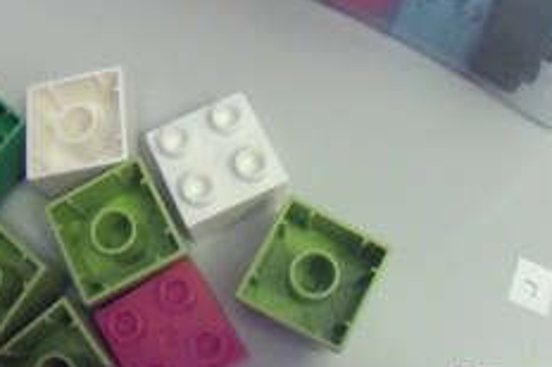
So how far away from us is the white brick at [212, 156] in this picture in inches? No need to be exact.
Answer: approximately 6 in
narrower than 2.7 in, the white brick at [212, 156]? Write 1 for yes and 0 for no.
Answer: 1
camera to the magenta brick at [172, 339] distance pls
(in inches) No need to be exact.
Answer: approximately 5 in
